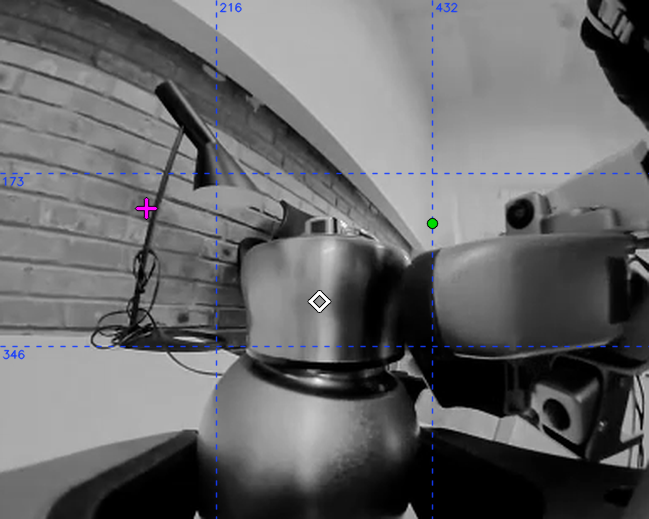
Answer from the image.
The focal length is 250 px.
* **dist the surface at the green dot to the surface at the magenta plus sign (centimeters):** 240
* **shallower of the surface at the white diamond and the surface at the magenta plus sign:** surface at the white diamond
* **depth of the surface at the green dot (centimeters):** 241
